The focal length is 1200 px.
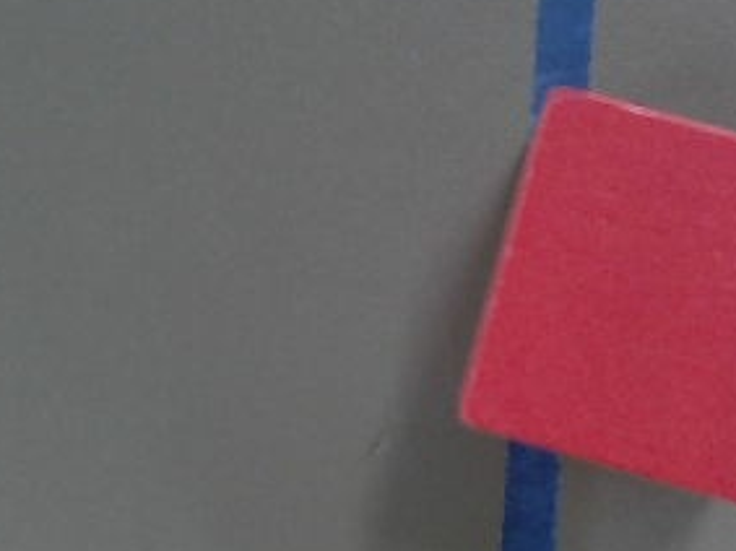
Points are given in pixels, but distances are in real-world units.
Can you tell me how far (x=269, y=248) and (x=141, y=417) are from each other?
1.55 inches

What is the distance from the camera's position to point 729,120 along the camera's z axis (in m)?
0.21

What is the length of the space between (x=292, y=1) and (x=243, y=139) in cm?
2.6

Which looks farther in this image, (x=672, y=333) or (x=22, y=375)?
(x=22, y=375)

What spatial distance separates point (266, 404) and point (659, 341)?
3.25 inches

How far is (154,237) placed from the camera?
223 millimetres

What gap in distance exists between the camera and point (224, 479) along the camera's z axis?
0.727 ft

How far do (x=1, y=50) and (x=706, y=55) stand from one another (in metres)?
0.13

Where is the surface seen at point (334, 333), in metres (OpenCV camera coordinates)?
(-0.006, 0.011, 0.220)

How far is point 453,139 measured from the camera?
21.7cm

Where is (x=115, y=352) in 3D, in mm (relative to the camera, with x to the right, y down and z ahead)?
(-47, 14, 224)

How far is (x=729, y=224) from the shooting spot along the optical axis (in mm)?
165

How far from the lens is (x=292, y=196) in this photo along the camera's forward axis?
0.723ft

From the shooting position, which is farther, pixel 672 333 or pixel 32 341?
pixel 32 341

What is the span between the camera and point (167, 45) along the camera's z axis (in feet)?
0.73

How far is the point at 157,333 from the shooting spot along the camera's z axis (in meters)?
0.22

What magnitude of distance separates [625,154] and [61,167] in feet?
0.36

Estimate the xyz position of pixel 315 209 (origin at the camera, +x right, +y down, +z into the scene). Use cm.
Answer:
(-0.9, -1.2, 22.0)

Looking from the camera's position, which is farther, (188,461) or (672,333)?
(188,461)

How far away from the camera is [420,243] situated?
0.22 metres

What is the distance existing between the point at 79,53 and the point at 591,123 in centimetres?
10.3
